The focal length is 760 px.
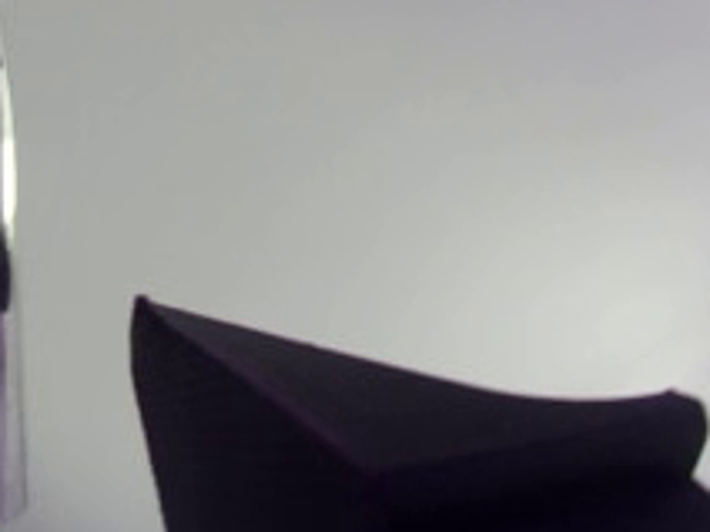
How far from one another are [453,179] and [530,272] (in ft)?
0.53

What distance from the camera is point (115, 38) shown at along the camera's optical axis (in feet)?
1.85

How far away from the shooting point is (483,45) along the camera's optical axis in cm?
68.4

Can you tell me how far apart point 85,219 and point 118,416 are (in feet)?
0.71

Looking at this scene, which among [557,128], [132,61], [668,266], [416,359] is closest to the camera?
[132,61]

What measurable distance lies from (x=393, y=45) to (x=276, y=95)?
115mm

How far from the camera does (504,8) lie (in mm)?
677

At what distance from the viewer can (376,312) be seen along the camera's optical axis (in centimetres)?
76.8

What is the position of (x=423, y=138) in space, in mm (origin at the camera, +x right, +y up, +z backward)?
(66, 113, -702)

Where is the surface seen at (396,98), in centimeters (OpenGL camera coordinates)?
(4.1, 14.5, -67.5)

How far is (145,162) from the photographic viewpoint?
617 mm

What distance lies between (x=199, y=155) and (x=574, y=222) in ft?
1.39

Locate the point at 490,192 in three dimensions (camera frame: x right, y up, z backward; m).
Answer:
(0.138, 0.067, -0.755)

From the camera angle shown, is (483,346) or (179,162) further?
(483,346)

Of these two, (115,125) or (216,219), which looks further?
(216,219)

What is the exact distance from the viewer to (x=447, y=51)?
673 mm

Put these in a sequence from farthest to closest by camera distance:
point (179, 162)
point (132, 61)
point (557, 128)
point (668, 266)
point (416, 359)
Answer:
point (668, 266) → point (416, 359) → point (557, 128) → point (179, 162) → point (132, 61)

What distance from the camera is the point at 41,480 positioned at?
728 millimetres

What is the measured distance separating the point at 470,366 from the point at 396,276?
16.6cm

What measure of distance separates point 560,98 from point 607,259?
0.21 meters

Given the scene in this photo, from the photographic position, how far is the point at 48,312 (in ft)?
2.12

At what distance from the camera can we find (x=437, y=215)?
2.440 feet
